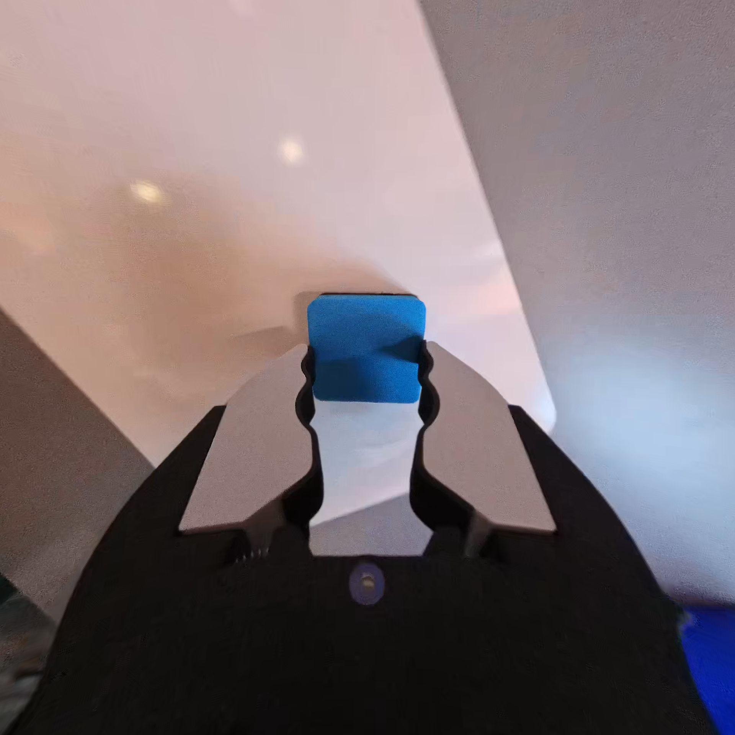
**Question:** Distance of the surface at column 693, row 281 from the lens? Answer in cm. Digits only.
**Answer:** 14.1

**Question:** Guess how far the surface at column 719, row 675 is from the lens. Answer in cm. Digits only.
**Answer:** 19.0

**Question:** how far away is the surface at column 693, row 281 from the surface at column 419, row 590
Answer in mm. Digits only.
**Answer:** 184

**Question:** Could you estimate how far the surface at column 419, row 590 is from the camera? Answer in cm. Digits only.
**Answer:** 4.9

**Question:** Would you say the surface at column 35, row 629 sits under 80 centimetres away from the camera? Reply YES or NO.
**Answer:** NO

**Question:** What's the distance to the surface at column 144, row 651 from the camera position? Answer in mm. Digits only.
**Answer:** 43

